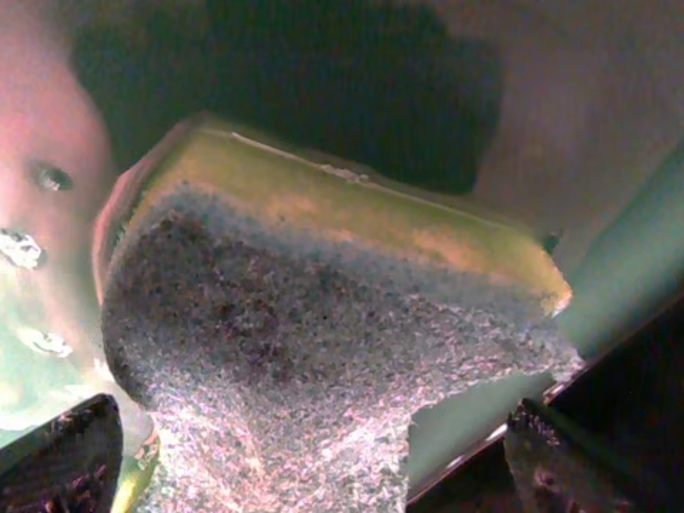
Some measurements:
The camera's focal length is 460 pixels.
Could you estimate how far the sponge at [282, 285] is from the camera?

2.3 in

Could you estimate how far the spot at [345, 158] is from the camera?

3.1 in

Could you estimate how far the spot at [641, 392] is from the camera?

4.0 in

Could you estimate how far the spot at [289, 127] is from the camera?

3.0 in

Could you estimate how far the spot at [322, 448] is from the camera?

3.4 in

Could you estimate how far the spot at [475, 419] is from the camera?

4.9 in

